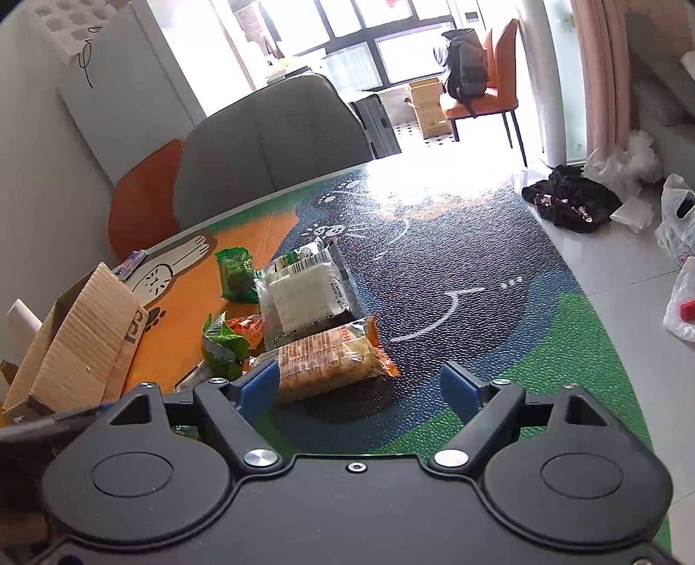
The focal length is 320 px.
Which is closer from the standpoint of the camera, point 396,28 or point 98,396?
point 98,396

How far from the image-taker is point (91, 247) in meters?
0.871

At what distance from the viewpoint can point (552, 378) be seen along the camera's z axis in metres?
0.157

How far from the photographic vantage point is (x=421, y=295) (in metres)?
0.239

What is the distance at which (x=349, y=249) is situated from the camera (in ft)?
1.022

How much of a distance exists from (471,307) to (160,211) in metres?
1.006

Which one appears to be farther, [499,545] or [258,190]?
[258,190]

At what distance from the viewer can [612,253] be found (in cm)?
103.2

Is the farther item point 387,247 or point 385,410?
point 387,247

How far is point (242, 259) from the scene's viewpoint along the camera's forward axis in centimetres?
30.1

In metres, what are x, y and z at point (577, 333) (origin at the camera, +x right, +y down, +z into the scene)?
(0.138, 0.029, 0.169)

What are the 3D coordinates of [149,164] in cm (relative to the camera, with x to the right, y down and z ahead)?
(-66.9, -39.5, 83.2)

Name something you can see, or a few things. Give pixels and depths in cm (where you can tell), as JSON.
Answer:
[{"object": "windows", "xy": [369, 52]}, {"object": "table", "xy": [435, 191], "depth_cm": 33.4}]

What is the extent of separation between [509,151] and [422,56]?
1.479 meters

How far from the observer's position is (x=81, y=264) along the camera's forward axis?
818mm

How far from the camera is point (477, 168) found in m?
0.343

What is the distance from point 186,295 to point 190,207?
1.265 feet

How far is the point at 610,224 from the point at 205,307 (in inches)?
61.90
